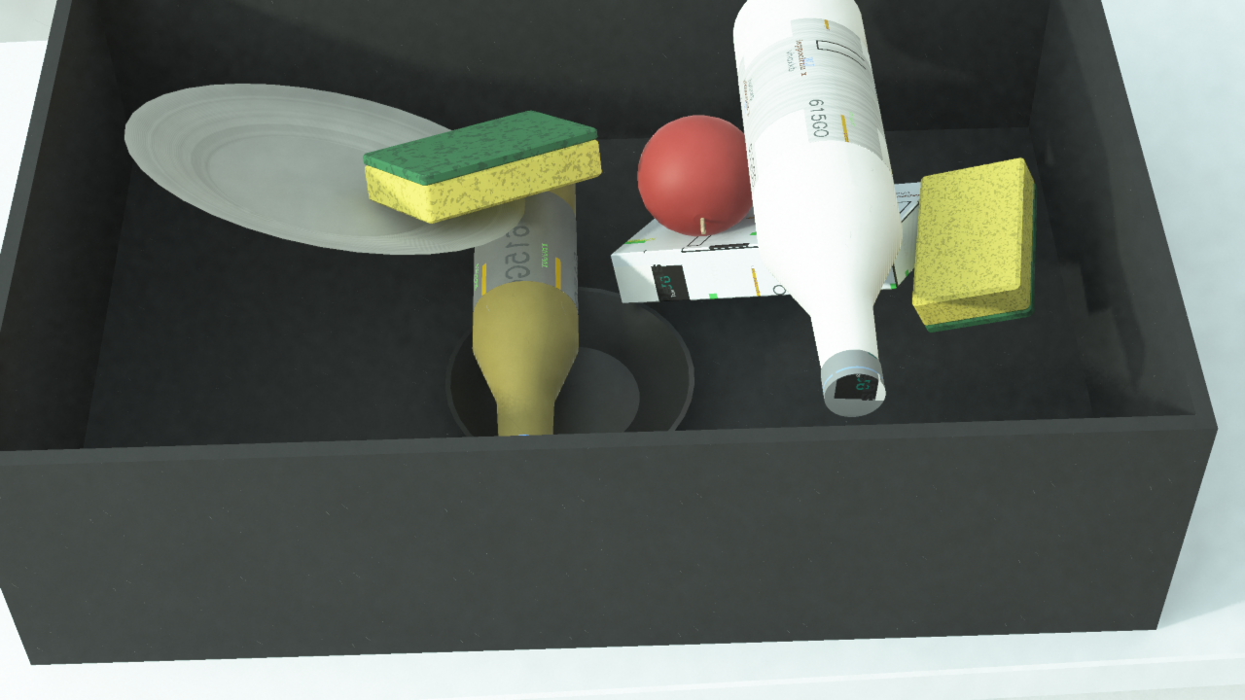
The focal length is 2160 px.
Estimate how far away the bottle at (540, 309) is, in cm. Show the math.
Actual size ≈ 5.9 cm
Edge pixels: (473, 309), (577, 309)
Size in the image = 577 − 473 = 104 px
Depth = focal length × actual size ÷ size in the image = 2160 × 5.9 ÷ 104 = 122.5 cm
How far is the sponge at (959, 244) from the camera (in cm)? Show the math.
Actual size ≈ 6.5 cm
Edge pixels: (916, 243), (1034, 247)
Size in the image = √((1034 − 916)² + (247 − 243)²) = 118 px
Depth = focal length × actual size ÷ size in the image = 2160 × 6.5 ÷ 118 = 119.0 cm
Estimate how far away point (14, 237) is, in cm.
112.2
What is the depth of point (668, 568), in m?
1.100
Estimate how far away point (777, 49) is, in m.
1.202
